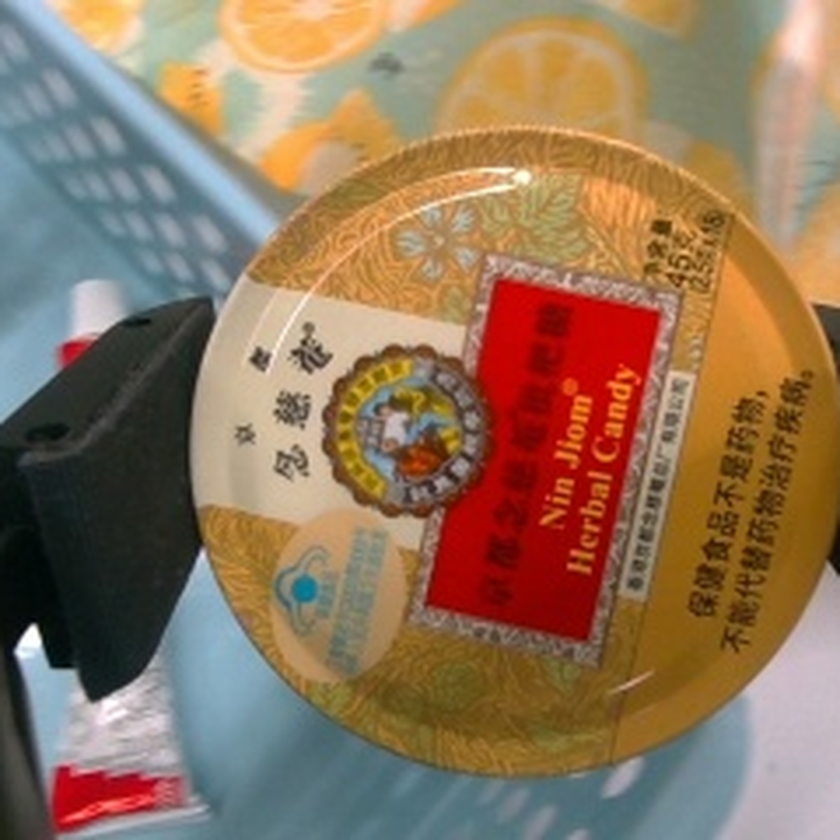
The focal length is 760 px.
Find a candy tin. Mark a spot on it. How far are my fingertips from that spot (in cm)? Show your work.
Where the fingertips would meet: at (481, 387), depth: about 10.8 cm
Candy tin: at (516, 442), depth: about 7.4 cm
Forward = object depth - fingertip depth = 7.4 - 10.8 = -3.4 cm
Right of the fingertips: about 0.2 cm
Down from the fingertips: about 0.7 cm
Total distance = sqrt(forward^2 + right^2 + down^2) = sqrt((-3.4)^2 + 0.2^2 + 0.7^2) = 3.5 cm
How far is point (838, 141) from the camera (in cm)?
26.0
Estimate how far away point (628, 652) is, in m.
0.074
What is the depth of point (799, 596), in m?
0.074
